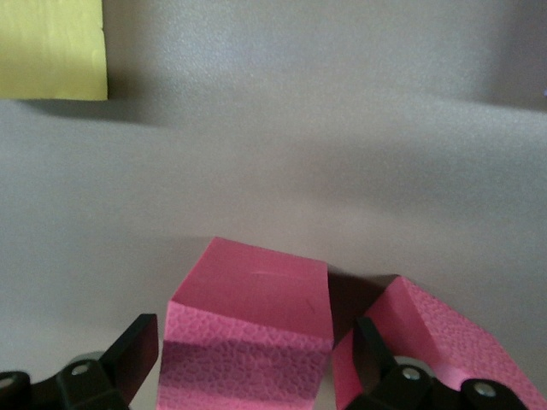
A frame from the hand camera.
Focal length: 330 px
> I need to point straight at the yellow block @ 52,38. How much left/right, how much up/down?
The move is 7.1 centimetres left and 12.8 centimetres up.
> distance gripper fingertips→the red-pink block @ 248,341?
Distance is 5.4 centimetres.
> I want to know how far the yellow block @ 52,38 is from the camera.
12.0 centimetres from the camera.
